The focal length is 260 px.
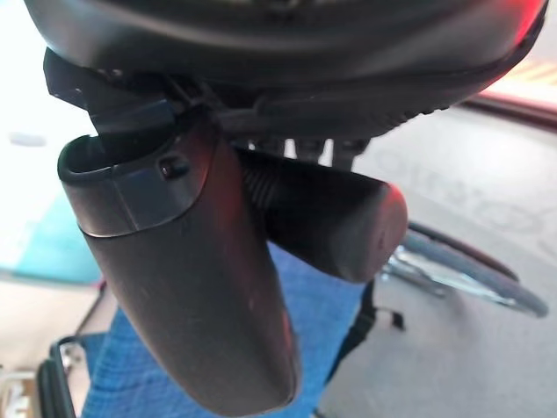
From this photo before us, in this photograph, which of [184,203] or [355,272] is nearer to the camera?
[184,203]

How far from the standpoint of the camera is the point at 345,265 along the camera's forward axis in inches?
3.17

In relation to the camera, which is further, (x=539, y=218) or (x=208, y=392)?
(x=539, y=218)

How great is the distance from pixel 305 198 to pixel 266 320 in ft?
0.125

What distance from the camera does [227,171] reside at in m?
0.068

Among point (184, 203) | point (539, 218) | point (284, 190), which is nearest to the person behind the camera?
point (184, 203)

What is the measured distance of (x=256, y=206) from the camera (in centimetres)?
8.1

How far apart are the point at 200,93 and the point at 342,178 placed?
45mm

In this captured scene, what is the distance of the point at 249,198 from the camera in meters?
0.077

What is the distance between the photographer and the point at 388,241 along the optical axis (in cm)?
8.7

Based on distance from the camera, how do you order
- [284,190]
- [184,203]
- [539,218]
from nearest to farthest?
[184,203] → [284,190] → [539,218]

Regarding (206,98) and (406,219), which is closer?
(206,98)

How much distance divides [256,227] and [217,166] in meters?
0.021

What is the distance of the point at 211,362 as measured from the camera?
74 mm

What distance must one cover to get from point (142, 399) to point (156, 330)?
20.2cm

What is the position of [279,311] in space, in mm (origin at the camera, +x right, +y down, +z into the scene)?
(0, 33, 85)

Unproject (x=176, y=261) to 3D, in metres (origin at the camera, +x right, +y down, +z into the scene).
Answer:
(-0.025, 0.013, 0.063)

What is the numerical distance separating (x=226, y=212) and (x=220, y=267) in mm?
14

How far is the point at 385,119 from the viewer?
69 mm

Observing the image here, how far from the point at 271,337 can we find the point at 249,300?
0.017 metres

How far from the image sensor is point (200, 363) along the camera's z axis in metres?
0.074

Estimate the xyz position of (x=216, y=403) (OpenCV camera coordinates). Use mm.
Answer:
(-20, 61, 82)

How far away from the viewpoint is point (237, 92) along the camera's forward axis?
0.062 metres
